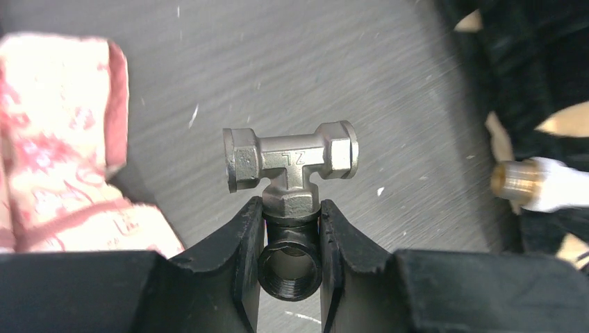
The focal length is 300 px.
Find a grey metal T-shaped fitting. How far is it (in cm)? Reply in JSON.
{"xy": [283, 159], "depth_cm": 11.8}
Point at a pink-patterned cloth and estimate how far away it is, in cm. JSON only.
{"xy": [66, 213], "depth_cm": 29.0}
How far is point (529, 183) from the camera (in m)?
0.148
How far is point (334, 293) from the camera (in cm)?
7.9
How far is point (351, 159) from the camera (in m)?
0.123
